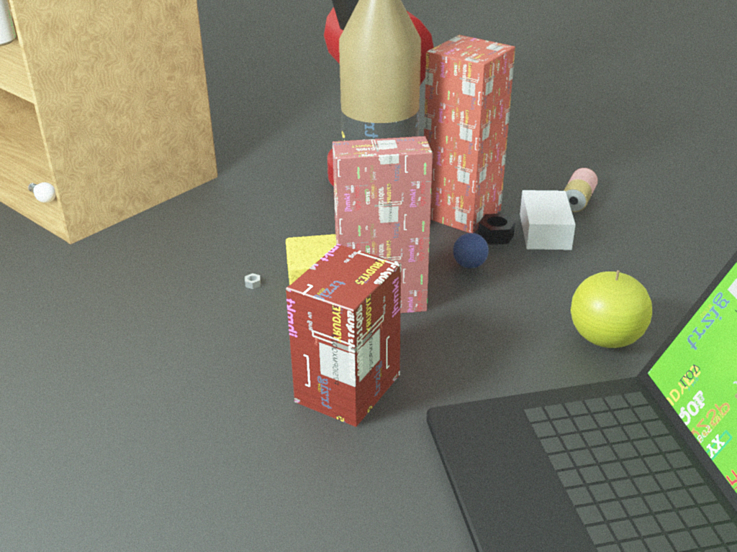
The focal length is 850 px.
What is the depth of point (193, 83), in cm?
107.0
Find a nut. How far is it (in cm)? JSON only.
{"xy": [252, 281], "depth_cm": 93.2}
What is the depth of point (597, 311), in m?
0.806
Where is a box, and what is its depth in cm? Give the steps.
Position in the image: (467, 128)
Edges: (455, 227), (471, 38)
Size in the image = √((471 - 455)² + (227 - 38)²) = 190 px
Physical size ≈ 22.3 cm
Depth = focal length × physical size / size in the image = 850 × 22.3 / 190 = 99.8 cm
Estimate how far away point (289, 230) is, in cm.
103.9
